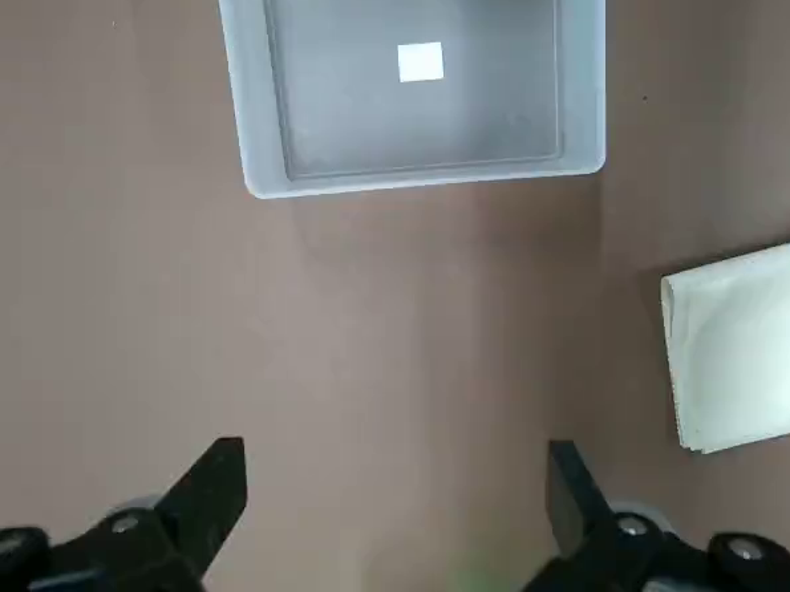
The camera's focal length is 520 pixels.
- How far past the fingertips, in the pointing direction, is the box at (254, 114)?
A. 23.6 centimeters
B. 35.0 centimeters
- B.
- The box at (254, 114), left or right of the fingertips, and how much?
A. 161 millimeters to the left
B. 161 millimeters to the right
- A.
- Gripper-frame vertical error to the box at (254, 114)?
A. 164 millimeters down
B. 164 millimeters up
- B.
